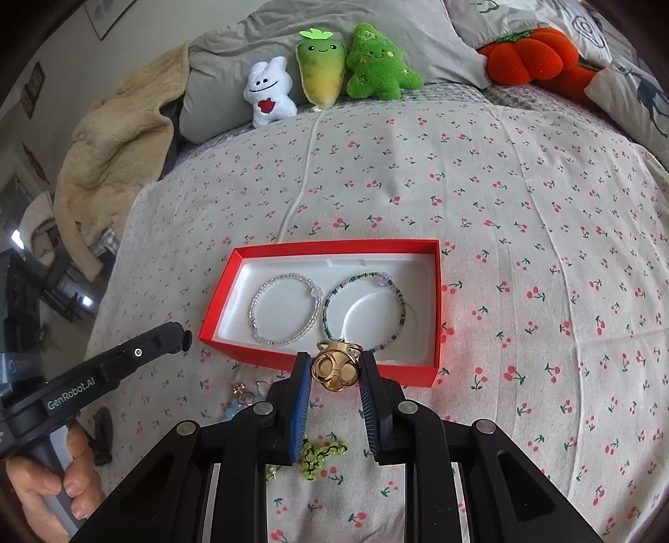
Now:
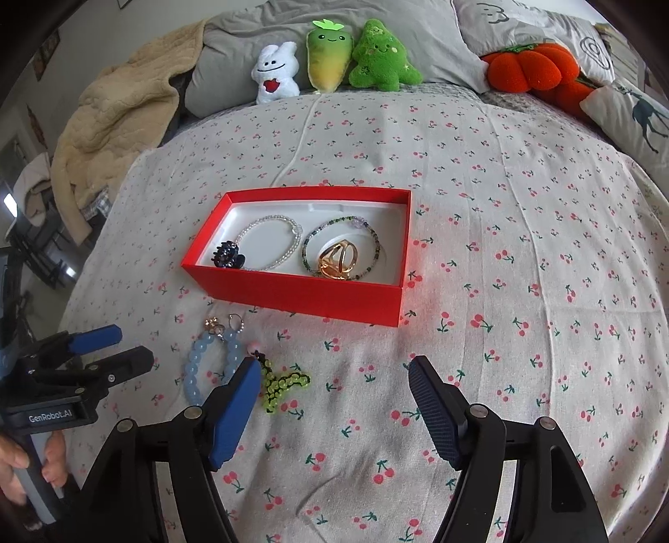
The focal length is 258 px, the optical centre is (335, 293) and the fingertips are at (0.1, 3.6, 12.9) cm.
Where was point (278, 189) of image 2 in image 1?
[291, 243]
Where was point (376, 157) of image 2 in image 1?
[390, 184]
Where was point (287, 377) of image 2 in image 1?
[324, 446]
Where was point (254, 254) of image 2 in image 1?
[273, 324]
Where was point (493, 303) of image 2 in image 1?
[525, 351]
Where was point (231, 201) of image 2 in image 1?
[242, 257]
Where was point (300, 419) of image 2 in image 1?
[340, 484]
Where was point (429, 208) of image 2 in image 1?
[455, 246]
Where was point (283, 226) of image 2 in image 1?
[301, 287]
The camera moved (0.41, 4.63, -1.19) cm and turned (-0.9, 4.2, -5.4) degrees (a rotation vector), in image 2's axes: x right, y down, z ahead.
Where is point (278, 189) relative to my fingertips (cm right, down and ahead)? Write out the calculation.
In image 1: (291, 243)
Lens distortion: too large to triangulate
Estimated depth ≈ 21.1 cm
Right of the camera ≈ -5.1 cm
Down from the camera ≈ -9.3 cm
Offset = (right, down, depth) - fingertips = (-5.1, -9.3, 21.1) - (0.1, 3.6, 12.9) = (-5.2, -12.9, 8.2) cm
Would the fingertips close on that exact spot? no
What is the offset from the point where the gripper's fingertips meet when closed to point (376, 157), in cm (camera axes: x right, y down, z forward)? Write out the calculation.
In image 1: (390, 184)
Lens distortion: too large to triangulate
Estimated depth ≈ 28.7 cm
Right of the camera ≈ 5.0 cm
Down from the camera ≈ -17.0 cm
Offset = (right, down, depth) - fingertips = (5.0, -17.0, 28.7) - (0.1, 3.6, 12.9) = (4.9, -20.6, 15.8) cm
Would the fingertips close on that exact spot? no
